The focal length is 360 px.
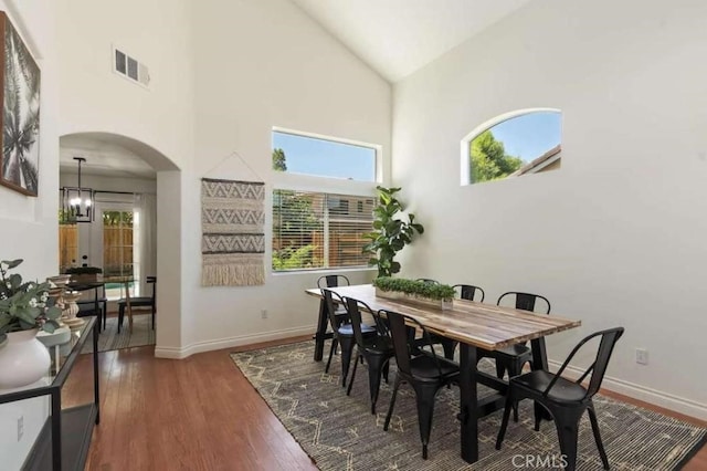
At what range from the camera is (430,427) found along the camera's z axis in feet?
7.59

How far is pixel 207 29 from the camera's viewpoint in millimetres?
4355

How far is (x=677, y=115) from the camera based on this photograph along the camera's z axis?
114 inches

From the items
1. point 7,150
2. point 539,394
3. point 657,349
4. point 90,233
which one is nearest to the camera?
point 7,150

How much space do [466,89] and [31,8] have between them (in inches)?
166

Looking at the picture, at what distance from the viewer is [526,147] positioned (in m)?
4.10

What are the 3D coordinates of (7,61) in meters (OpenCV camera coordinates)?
(-1.60, -0.80, 1.68)

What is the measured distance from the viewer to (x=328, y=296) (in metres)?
3.31

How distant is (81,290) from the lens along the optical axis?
5098 millimetres

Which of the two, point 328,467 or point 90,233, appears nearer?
point 328,467

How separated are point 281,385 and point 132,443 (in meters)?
1.24

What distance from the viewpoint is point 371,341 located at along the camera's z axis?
10.5ft

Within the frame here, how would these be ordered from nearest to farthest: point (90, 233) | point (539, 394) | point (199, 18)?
1. point (539, 394)
2. point (199, 18)
3. point (90, 233)

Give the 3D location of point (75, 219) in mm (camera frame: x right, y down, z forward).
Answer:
(-4730, -273, 6199)

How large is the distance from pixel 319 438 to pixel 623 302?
111 inches

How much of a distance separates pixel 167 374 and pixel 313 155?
333 cm

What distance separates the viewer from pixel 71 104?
275 centimetres

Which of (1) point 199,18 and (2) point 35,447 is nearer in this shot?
(2) point 35,447

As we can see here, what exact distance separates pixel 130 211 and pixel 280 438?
6016 mm

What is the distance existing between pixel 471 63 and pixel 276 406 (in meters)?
4.43

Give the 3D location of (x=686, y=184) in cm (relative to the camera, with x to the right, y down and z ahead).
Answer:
(261, -40, 286)

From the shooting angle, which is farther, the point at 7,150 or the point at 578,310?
the point at 578,310

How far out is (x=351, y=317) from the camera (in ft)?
9.78
